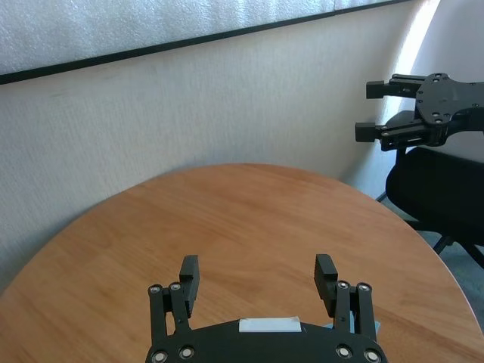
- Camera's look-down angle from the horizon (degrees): 35 degrees
